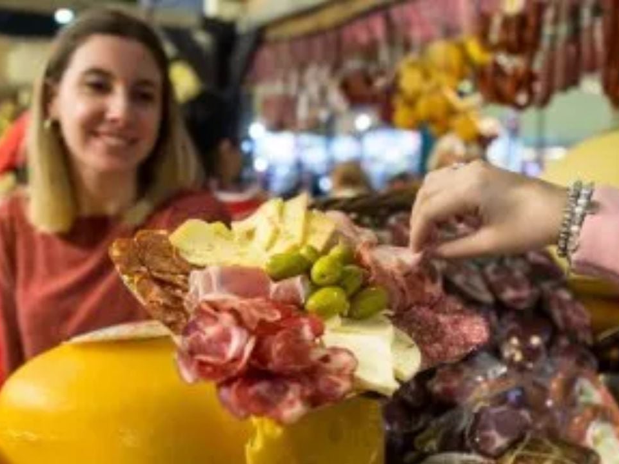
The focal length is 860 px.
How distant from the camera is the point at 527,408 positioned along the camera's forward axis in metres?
0.90

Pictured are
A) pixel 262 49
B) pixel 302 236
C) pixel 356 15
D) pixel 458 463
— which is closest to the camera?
pixel 302 236

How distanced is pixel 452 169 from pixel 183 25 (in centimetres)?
453

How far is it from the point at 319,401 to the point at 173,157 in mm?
811

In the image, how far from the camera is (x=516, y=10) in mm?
2692

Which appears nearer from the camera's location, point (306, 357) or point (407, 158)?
point (306, 357)

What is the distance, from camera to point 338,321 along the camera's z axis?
61 cm

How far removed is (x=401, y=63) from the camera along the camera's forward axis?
4544 millimetres

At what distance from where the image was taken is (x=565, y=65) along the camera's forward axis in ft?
9.44

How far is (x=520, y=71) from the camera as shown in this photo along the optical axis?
10.0ft

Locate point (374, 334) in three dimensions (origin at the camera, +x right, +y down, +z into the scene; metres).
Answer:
(0.05, 0.07, 0.60)

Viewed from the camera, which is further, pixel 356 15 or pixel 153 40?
pixel 356 15

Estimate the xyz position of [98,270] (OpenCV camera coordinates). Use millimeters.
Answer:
(-301, 56, 1226)

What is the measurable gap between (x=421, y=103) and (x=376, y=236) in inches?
134

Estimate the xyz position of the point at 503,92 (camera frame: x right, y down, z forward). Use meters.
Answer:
(0.72, -0.52, 3.18)

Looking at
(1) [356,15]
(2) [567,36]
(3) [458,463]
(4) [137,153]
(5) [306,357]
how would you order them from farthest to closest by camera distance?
(1) [356,15] → (2) [567,36] → (4) [137,153] → (3) [458,463] → (5) [306,357]

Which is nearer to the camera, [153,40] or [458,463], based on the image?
[458,463]

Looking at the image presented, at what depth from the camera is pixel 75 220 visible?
4.20ft

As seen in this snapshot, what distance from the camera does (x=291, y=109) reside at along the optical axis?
573 cm

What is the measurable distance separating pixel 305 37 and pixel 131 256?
4.55 meters

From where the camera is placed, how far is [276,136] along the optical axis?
702cm

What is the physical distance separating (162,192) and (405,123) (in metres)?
3.20

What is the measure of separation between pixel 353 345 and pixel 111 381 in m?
0.22
